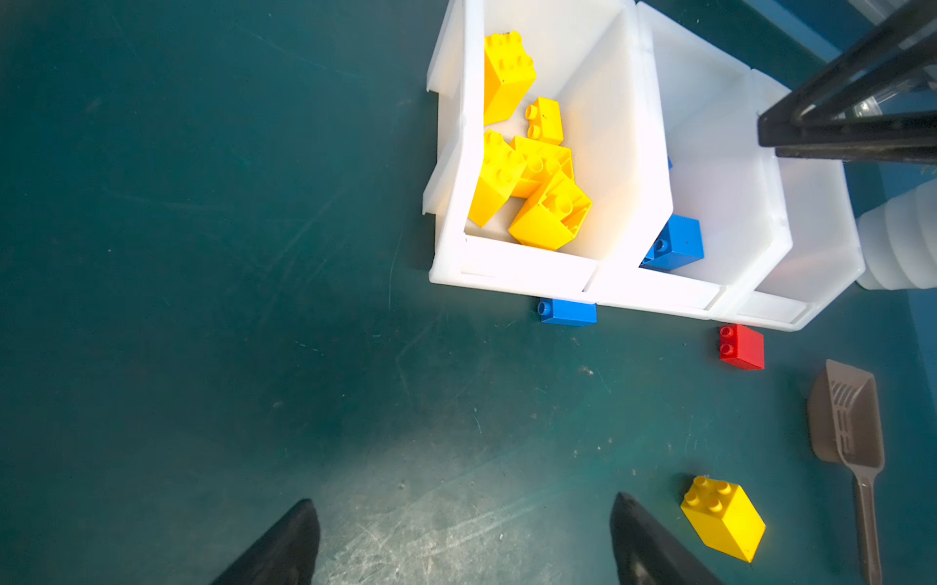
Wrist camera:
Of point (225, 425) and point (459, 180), point (459, 180) is higher.
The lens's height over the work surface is 19.8 centimetres.
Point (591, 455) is 0.0 centimetres above the work surface.
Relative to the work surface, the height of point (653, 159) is 7.8 centimetres.
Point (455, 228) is 5.2 centimetres above the work surface.
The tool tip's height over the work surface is 10.2 centimetres.
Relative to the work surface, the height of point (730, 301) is 4.3 centimetres.
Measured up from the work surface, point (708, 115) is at 5.0 centimetres.
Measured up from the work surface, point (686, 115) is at 3.6 centimetres.
